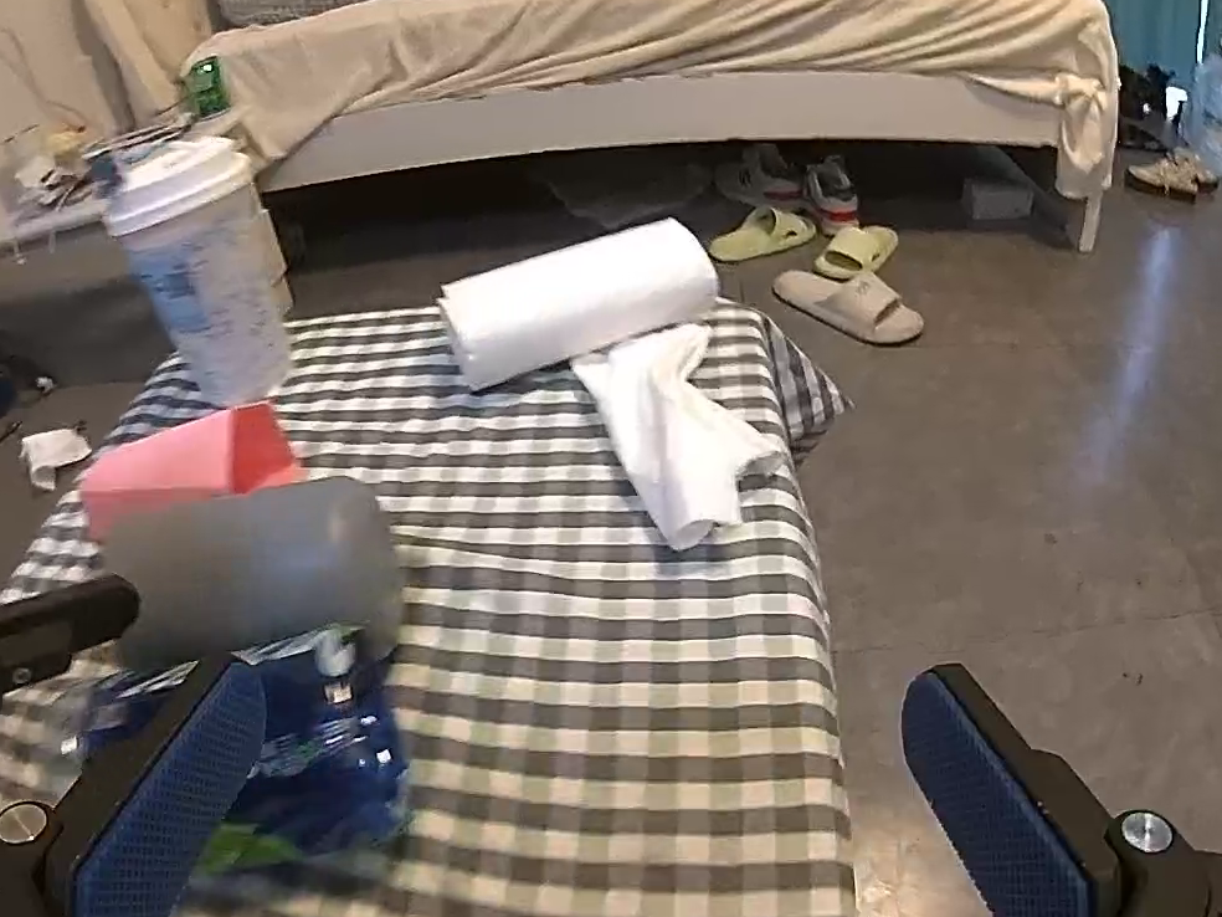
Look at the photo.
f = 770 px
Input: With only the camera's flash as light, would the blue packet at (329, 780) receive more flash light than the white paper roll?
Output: yes
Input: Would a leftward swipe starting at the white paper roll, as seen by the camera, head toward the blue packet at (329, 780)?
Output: yes
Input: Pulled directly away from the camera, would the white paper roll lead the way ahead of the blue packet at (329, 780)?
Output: yes
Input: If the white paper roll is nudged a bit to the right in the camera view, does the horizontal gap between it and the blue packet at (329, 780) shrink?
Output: no
